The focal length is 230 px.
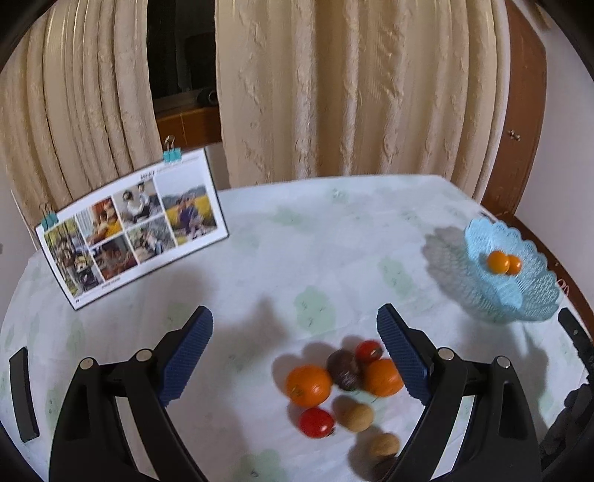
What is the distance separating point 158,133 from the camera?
478 millimetres

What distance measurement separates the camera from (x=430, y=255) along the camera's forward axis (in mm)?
312

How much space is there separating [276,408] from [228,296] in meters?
0.144

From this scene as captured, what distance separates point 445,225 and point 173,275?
477 millimetres

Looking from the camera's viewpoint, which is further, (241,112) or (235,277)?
(241,112)

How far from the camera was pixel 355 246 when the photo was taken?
0.329 meters

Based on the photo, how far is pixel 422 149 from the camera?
717 millimetres

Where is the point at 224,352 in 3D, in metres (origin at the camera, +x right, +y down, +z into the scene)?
(-0.071, 0.109, 0.207)

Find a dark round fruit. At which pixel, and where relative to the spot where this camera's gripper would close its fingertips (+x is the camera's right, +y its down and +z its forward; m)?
(343, 369), offset (0.041, 0.067, 0.034)

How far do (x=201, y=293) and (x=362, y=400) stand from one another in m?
0.221

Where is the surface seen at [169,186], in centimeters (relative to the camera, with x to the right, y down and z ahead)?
(-17.2, -8.1, 27.4)

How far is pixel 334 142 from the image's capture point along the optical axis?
0.618 meters

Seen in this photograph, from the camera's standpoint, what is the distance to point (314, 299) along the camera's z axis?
0.260m

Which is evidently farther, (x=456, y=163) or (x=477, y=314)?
(x=456, y=163)

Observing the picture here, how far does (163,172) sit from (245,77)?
15.59 inches

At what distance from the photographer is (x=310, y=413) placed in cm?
14.7

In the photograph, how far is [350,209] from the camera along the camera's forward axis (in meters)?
0.403

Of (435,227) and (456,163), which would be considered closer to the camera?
(435,227)

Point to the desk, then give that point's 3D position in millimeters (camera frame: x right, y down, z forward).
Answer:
(297, 237), at (5, -11, 345)
